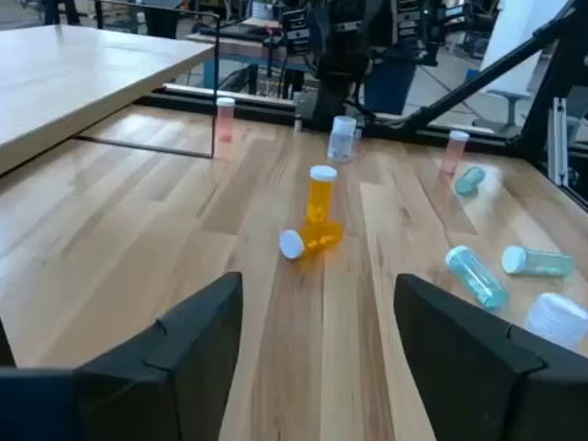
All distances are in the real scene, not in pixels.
straight-line distance point 256,395 to point 419,360: 0.180 m
point 338,164 range from camera: 0.598 m
greater camera distance (point 22,301, point 256,395): point 22,301
lens-to-point 203,260 distance: 0.358 m
straight-line distance point 37,108 to point 203,260: 0.183 m
distance from point 338,164 to point 22,301: 0.434 m
point 37,108 observed depth: 0.214 m
point 419,360 depth from viewpoint: 0.092 m
